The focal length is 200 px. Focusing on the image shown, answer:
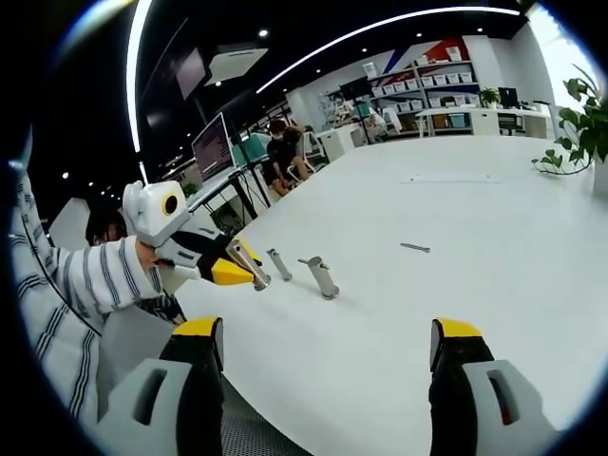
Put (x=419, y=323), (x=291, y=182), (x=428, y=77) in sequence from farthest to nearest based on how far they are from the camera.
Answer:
(x=428, y=77)
(x=291, y=182)
(x=419, y=323)

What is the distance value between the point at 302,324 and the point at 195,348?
17.5cm

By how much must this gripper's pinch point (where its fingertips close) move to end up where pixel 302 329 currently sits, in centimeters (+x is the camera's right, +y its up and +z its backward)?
(-2.3, -6.6, -11.9)

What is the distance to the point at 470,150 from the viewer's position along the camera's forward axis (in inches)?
21.09

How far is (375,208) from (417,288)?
24.6cm

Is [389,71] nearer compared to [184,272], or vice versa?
[184,272]

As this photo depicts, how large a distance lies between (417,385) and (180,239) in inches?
12.61

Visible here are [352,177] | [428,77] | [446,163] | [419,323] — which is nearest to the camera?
[419,323]

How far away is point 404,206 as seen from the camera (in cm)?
40.0

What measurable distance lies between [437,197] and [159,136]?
505.5 centimetres

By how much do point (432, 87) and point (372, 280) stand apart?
16.344 ft

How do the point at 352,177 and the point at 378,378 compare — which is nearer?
the point at 378,378

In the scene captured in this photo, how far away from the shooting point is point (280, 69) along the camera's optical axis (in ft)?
11.602

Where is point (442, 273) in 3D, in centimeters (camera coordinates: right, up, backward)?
(16.7, -5.5, -22.9)

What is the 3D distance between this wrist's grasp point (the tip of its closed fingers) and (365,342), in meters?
0.107

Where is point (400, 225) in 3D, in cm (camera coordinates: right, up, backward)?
(15.4, 1.2, -35.1)

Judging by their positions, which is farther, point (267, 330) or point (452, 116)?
point (452, 116)

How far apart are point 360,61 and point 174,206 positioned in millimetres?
5722

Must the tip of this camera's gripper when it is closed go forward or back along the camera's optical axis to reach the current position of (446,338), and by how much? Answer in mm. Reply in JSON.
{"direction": "back", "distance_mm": 27}

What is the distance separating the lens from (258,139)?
5.858 feet

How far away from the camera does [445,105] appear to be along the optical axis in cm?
316.3

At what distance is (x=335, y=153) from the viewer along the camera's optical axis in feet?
10.914

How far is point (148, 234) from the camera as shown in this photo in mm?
173

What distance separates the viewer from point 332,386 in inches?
6.47

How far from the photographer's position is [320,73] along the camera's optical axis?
4396 mm

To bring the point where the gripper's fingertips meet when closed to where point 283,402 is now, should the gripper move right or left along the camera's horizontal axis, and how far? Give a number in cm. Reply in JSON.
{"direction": "left", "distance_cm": 4.0}

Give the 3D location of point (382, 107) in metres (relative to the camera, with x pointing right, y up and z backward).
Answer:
(1.622, 3.084, -4.137)
